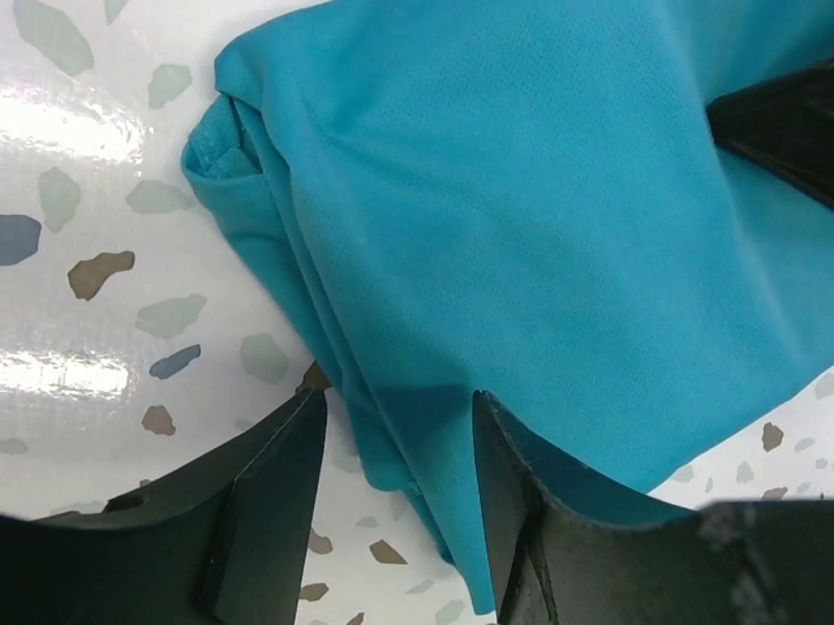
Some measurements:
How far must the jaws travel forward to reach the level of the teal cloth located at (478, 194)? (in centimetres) 4.9
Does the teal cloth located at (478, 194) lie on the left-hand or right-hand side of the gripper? right
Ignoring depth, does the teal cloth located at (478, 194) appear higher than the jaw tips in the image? yes
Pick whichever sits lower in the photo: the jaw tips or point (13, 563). point (13, 563)
